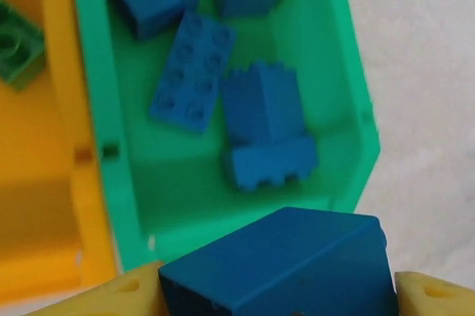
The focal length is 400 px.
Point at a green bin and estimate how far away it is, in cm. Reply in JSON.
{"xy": [171, 198], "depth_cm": 22.8}
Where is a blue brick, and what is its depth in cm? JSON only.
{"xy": [285, 303], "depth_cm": 7.2}
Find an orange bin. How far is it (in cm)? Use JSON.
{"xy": [35, 229], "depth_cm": 20.4}
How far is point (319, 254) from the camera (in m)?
0.078
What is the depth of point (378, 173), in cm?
27.6
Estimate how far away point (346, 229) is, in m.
0.086
